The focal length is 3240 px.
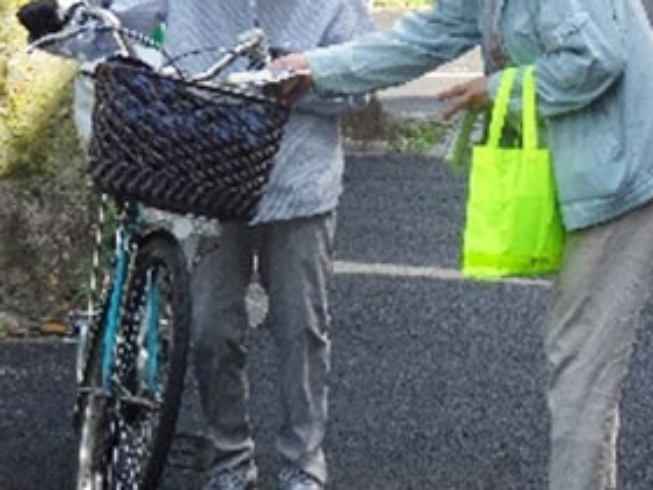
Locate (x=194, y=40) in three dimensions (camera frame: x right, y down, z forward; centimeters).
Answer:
(-32, -49, 785)

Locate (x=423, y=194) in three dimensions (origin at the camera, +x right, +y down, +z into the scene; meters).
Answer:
(0.46, -0.24, 15.27)

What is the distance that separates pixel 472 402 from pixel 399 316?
173cm

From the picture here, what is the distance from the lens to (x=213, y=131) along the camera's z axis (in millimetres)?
7226

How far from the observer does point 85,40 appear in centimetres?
769

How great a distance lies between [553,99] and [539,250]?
1.16 ft

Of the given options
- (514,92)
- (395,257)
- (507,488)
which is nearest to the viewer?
(514,92)

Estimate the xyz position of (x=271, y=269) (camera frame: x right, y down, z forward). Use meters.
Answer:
(-0.13, 0.06, 7.91)

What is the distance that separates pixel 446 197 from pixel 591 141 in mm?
8056

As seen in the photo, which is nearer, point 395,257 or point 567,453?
point 567,453

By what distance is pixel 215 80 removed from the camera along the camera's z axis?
732 cm

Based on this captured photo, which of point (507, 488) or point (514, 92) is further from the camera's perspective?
point (507, 488)

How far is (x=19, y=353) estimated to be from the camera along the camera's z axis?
10.5m

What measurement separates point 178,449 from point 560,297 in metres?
1.51

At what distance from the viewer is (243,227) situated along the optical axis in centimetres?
787

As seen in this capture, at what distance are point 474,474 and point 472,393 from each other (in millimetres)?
1256

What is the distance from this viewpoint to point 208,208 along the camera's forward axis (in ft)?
23.9

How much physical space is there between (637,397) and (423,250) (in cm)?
348

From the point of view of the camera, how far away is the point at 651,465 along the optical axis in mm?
8761

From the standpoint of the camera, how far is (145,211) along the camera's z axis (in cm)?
771

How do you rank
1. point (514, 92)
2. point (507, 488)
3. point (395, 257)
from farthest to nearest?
1. point (395, 257)
2. point (507, 488)
3. point (514, 92)

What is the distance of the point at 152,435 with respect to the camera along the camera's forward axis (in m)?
7.24

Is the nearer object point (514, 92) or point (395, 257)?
point (514, 92)
